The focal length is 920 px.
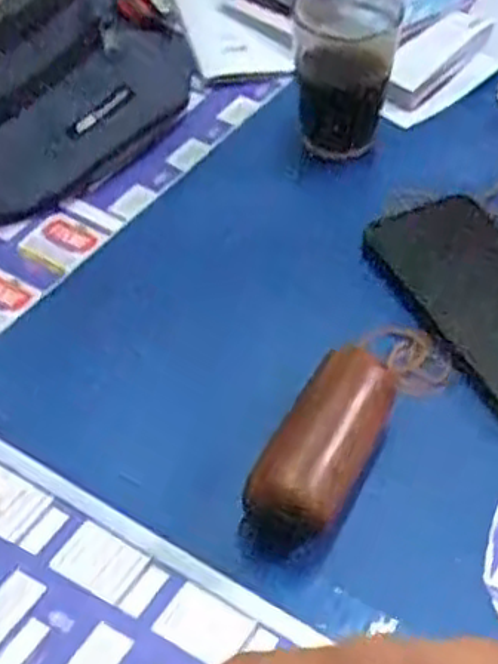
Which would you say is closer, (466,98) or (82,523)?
(82,523)

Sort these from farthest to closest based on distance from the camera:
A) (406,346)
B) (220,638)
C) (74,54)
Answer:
(74,54) > (406,346) > (220,638)

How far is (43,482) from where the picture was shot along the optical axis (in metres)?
0.44

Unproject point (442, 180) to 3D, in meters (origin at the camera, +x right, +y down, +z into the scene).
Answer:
(0.124, -0.096, 0.597)

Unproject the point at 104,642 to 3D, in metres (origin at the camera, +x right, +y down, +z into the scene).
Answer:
(-0.062, 0.134, 0.387)

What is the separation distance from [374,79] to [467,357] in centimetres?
18.8

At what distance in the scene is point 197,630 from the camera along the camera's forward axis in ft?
1.29

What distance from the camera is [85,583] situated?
1.341 ft

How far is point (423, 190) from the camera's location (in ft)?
1.96

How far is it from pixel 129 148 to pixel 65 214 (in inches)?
2.54

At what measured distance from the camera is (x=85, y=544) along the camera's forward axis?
0.42 m

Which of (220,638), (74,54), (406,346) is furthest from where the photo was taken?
(74,54)

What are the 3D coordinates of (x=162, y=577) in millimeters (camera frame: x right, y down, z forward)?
(-39, 111, 409)

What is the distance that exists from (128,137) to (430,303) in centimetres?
23.0

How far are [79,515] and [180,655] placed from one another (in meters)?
0.09

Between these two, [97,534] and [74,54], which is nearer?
[97,534]

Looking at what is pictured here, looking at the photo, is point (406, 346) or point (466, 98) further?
point (466, 98)

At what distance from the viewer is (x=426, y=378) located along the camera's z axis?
489mm

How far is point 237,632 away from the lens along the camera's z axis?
39.1 cm

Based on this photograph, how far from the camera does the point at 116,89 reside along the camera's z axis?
61.4cm

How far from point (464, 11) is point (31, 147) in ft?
1.05

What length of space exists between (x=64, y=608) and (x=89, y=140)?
12.55 inches

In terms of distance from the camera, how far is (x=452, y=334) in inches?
19.95
